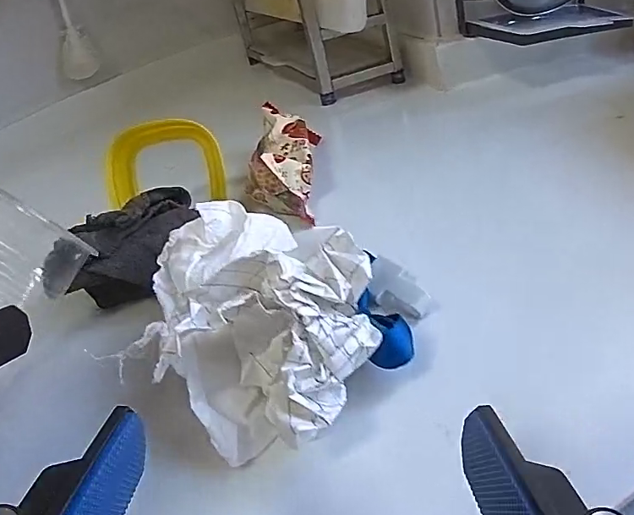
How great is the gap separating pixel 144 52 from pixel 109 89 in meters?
0.06

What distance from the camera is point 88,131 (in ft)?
1.75

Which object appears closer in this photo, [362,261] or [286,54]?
[362,261]

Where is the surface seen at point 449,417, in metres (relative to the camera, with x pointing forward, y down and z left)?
(0.172, 0.055, -0.047)

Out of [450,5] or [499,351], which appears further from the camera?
[450,5]

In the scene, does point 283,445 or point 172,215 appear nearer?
point 283,445

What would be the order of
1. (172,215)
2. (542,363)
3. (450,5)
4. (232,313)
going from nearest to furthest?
(232,313), (542,363), (172,215), (450,5)

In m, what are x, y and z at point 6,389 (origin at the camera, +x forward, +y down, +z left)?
(0.226, 0.065, 0.159)

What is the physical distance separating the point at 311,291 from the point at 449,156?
0.642 ft

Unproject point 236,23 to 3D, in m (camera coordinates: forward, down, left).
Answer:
(0.575, -0.282, 0.094)

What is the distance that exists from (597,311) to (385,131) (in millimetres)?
216

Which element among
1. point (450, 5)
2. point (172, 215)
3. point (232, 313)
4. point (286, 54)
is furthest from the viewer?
point (286, 54)

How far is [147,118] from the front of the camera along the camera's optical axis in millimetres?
513

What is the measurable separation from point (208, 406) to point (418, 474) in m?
0.07

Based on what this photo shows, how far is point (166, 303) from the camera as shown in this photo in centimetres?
19.4

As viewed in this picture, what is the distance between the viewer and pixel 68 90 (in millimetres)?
534

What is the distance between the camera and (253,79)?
0.54m

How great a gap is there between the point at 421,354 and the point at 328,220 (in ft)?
0.37

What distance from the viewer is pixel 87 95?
21.29 inches

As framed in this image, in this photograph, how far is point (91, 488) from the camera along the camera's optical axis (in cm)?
8.4

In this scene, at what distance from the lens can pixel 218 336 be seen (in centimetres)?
16.4

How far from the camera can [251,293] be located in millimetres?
160

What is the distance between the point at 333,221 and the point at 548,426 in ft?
0.53
